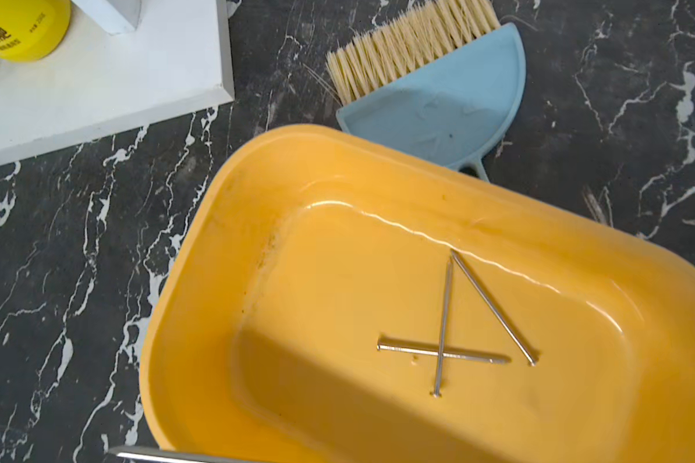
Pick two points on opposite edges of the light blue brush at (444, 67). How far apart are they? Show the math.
True size ≈ 11.6 cm
Edges: (356, 37), (522, 94)
Apparent size = sqrt((522 - 356)^2 + (94 - 37)^2) = 176 px
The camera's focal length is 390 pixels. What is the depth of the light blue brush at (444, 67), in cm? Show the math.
Depth = focal length * true size / apparent size = 390 * 11.6 / 176 = 25.7 cm
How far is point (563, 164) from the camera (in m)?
0.236
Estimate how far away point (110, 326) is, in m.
0.276
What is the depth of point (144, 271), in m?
0.278
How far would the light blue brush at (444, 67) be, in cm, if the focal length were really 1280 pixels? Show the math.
Depth = focal length * true size / apparent size = 1280 * 11.6 / 176 = 84.4 cm
